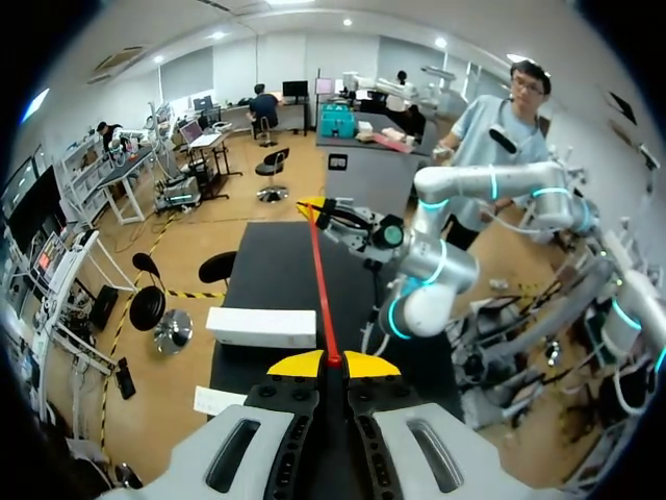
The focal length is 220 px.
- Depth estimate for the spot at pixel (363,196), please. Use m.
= 1.98
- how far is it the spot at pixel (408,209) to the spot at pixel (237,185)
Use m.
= 2.18
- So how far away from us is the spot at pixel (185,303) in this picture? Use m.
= 1.42
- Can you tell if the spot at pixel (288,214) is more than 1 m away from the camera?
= Yes.
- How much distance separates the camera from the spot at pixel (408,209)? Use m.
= 2.40
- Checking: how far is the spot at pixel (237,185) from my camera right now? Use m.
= 2.60
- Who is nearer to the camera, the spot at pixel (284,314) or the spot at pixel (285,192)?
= spot at pixel (284,314)
